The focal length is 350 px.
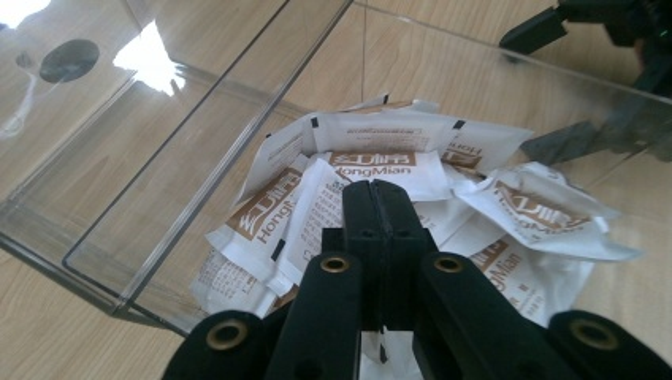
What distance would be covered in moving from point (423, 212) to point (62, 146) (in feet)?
0.85

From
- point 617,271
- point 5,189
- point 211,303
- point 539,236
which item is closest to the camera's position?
point 539,236

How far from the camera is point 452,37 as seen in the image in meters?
0.14

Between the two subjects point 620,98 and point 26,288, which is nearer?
point 620,98

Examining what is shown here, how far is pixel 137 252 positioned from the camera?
0.21 meters

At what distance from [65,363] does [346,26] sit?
22.2 cm

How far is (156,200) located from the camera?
224 millimetres

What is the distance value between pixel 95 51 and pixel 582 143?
0.36m

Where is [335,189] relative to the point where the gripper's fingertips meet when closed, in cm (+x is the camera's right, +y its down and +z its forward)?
(-1.0, -0.8, 3.4)

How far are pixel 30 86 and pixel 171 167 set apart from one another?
0.500 feet

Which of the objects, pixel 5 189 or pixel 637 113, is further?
pixel 5 189

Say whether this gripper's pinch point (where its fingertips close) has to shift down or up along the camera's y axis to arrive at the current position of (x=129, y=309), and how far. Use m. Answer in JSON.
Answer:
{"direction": "down", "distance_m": 0.023}

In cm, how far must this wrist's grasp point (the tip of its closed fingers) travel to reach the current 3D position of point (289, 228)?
4.6

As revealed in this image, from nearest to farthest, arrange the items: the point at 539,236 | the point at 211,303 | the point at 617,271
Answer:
the point at 539,236 < the point at 211,303 < the point at 617,271

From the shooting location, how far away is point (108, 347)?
0.602ft

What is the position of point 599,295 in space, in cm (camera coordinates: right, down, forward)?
(14.5, 5.8, 18.8)

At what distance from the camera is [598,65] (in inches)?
10.23

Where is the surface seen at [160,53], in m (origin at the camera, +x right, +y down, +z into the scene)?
(-0.148, -0.116, 0.287)

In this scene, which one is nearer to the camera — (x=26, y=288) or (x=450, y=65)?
(x=450, y=65)

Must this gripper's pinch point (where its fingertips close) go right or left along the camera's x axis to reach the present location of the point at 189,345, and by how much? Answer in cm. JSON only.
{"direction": "left", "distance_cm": 3.3}

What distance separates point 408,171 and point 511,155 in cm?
5.7

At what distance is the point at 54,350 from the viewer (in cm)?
18.4

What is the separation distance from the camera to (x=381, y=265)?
0.08 m

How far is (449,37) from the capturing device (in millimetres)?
142

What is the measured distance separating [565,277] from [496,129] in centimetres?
6.8

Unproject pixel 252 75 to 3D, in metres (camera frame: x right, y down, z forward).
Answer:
(-0.065, -0.089, 0.266)

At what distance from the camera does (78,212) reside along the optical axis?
0.726 feet
